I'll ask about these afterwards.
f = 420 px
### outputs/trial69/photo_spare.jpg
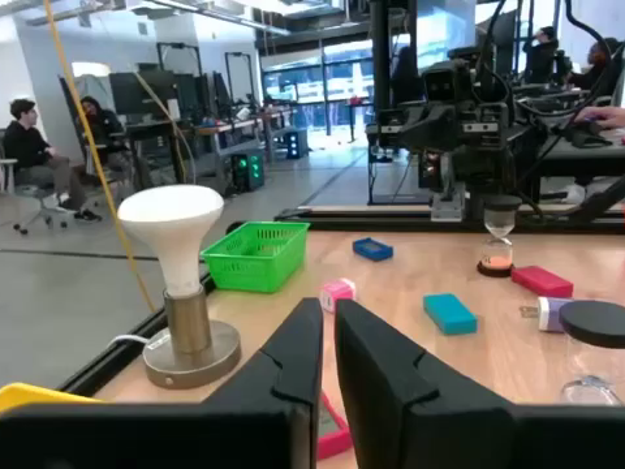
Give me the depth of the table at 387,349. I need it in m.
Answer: 0.08 m
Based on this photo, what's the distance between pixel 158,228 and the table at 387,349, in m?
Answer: 0.30 m
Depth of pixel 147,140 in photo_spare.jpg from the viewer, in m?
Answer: 4.13 m
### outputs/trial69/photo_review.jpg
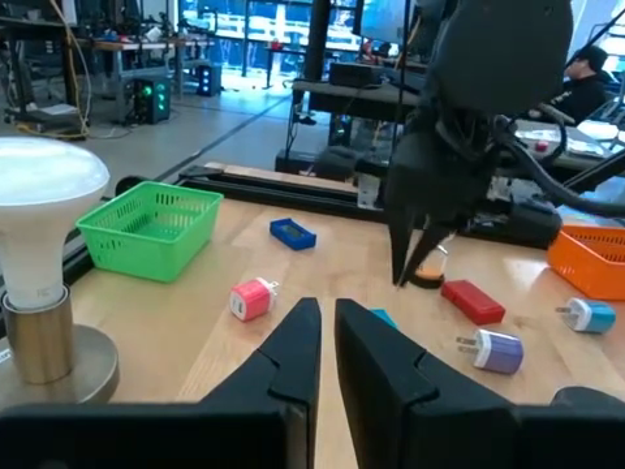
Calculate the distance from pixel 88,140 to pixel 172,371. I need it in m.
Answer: 3.57 m
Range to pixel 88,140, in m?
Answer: 3.33 m
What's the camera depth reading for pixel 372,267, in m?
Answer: 0.53 m
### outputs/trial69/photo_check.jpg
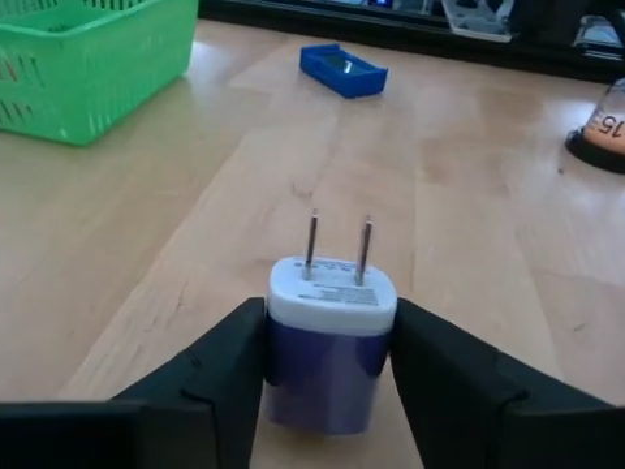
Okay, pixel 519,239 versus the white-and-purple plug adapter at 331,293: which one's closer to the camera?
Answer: the white-and-purple plug adapter at 331,293
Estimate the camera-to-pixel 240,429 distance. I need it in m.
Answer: 0.07 m
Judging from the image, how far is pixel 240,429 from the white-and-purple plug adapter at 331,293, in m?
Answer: 0.03 m
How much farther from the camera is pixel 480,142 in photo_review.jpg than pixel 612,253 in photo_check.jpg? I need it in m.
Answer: 0.10 m
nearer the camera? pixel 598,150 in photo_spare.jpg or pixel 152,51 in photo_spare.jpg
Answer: pixel 598,150 in photo_spare.jpg
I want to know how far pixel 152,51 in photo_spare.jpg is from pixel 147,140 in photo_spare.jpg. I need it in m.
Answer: 1.21 m
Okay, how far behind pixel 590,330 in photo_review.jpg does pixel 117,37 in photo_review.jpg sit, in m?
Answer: 3.08 m
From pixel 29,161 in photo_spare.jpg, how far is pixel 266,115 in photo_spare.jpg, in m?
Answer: 2.40 m
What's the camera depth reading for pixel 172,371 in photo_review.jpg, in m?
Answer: 0.33 m
